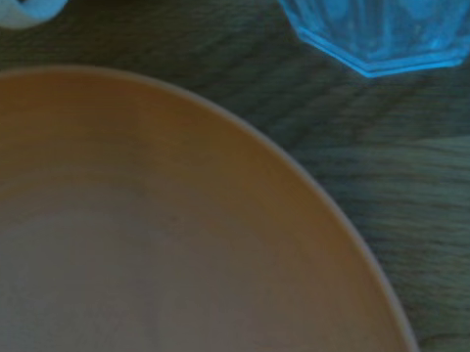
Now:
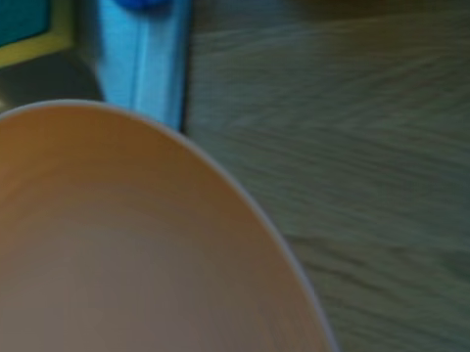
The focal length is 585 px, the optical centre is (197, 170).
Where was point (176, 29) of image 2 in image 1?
out of view
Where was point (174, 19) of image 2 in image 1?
out of view
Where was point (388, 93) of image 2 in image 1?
out of view
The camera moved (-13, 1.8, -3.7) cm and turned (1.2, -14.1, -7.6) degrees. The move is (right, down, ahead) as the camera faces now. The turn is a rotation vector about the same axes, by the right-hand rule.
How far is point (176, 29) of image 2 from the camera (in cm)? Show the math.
In image 1: out of view, so can't triangulate
Depth by eye ~ 28.5 cm
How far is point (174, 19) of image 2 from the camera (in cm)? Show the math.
In image 1: out of view, so can't triangulate
Depth by eye ~ 28.5 cm
